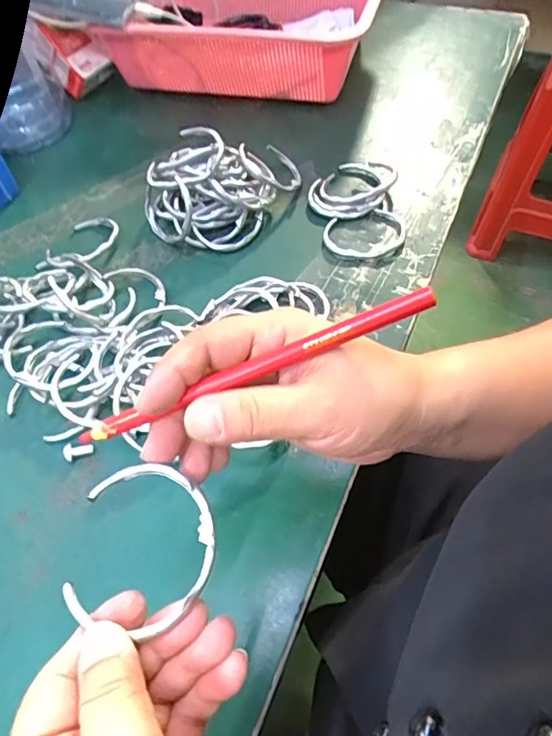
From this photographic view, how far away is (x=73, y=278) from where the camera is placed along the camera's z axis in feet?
1.316

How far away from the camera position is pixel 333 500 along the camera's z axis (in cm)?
30.6

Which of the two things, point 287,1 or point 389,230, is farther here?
point 287,1

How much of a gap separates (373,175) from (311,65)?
12.3 centimetres

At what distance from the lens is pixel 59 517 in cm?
31.5

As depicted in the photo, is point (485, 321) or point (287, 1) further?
point (485, 321)

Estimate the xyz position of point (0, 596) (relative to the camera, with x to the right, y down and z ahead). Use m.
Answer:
(-0.152, 0.126, 0.293)

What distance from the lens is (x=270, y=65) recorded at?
0.487 meters

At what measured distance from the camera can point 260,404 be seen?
0.679ft

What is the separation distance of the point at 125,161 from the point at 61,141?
8.9 centimetres

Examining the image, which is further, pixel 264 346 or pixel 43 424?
pixel 43 424

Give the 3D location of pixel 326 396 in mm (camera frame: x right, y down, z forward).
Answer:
(20, 12, 208)

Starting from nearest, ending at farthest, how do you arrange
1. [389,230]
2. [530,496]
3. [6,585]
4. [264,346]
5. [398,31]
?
1. [530,496]
2. [264,346]
3. [6,585]
4. [389,230]
5. [398,31]

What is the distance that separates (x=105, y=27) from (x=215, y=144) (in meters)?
0.191

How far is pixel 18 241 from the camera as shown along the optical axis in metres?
0.457

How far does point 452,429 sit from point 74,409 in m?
0.237

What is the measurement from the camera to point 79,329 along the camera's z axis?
39.1cm

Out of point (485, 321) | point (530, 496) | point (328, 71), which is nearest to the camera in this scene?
point (530, 496)

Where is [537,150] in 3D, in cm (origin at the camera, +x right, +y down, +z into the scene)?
(59.2, -49.2, 116.3)

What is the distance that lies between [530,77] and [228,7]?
4.795ft

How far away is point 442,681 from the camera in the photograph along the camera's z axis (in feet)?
0.537

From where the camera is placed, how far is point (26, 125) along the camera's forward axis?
0.537m
